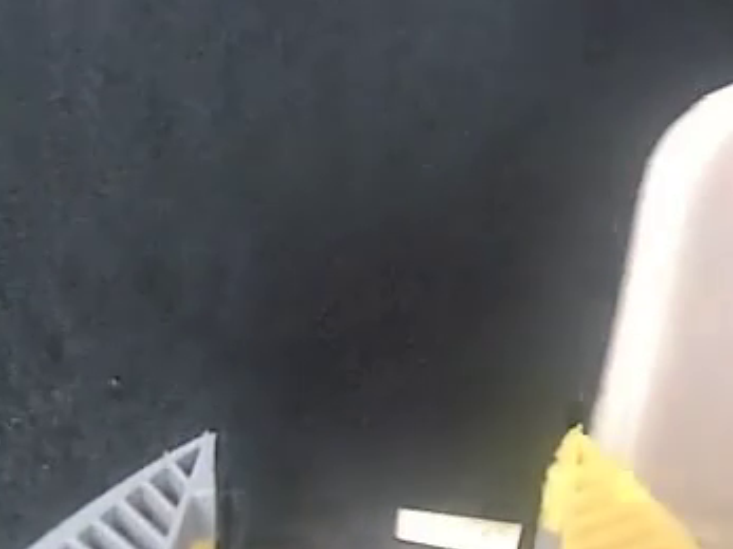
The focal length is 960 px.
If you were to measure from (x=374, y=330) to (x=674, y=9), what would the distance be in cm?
6.3

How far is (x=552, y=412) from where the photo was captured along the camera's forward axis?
14.6 centimetres

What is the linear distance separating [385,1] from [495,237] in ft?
0.119

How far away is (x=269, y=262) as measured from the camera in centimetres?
13.5

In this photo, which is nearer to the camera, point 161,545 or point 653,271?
point 161,545

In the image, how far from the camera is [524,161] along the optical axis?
138 millimetres

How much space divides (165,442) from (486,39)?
73 millimetres

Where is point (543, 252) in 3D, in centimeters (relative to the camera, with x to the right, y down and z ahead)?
(2.6, -0.3, 14.0)

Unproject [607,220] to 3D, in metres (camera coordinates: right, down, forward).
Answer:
(0.035, -0.008, 0.144)

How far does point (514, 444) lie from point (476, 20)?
62 mm

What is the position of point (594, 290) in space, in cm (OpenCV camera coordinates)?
(3.4, 0.2, 14.5)

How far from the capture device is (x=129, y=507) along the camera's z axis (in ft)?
0.347

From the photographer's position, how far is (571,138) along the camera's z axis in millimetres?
142

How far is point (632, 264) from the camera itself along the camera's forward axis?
14.4cm

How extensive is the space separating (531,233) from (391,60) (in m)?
0.032

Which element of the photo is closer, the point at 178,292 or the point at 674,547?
the point at 674,547

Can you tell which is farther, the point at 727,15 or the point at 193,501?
the point at 727,15

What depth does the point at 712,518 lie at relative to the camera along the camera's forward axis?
4.89 inches

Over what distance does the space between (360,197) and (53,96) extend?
0.044m

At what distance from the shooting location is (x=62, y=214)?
0.132 m

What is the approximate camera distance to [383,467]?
0.464ft
